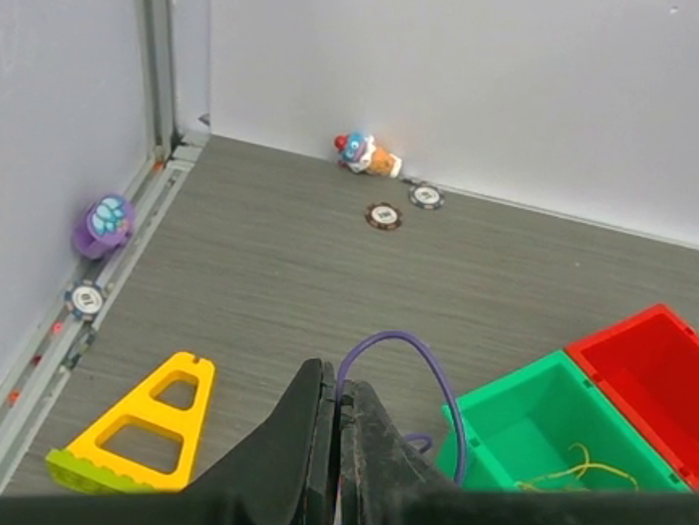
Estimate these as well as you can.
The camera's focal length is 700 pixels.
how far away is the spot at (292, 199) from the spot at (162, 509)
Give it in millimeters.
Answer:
approx 719 mm
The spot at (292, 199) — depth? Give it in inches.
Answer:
Around 29.4 in.
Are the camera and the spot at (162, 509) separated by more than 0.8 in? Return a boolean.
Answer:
True
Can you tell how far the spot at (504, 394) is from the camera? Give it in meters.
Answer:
Its depth is about 0.513 m.
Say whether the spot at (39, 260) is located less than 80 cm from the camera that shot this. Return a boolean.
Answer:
True
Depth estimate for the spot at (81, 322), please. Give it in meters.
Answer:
Roughly 0.610 m from the viewpoint.
